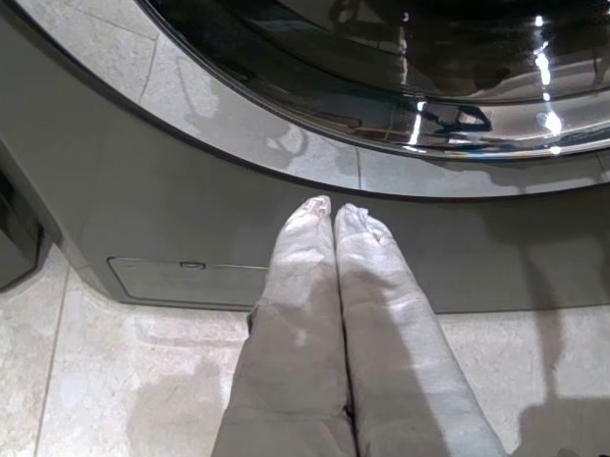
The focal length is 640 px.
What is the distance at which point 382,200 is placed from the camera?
455 millimetres

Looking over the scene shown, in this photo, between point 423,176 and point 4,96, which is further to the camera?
point 423,176

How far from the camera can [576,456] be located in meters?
0.672

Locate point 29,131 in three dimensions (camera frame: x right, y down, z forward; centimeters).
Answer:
(-17.2, -6.1, 40.0)

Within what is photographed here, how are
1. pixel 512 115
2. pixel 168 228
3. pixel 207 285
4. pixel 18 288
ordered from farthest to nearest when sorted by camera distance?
1. pixel 18 288
2. pixel 207 285
3. pixel 168 228
4. pixel 512 115

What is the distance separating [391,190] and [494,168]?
0.068m

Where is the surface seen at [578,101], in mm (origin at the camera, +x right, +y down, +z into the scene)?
(158, -74, 387)

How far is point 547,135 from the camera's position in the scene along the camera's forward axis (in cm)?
39.3

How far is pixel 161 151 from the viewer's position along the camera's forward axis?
1.340 ft

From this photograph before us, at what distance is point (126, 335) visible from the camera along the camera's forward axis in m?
0.709

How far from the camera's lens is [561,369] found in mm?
711

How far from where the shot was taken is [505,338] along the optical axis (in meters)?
0.723

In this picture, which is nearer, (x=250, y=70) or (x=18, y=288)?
(x=250, y=70)

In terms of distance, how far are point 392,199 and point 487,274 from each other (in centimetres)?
21.0

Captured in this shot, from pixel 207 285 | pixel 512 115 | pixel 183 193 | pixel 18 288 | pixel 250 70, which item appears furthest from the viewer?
pixel 18 288

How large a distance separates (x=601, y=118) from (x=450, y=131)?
0.087 metres

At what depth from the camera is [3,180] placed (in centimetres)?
60.6

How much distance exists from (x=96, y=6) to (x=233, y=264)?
316mm

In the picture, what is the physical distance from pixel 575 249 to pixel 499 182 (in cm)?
19.9

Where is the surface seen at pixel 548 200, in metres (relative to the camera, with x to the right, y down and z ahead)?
(0.179, -0.020, 0.486)

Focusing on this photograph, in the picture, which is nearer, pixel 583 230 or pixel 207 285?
pixel 583 230

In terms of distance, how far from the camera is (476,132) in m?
0.393

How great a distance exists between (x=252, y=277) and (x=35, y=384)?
0.920 ft
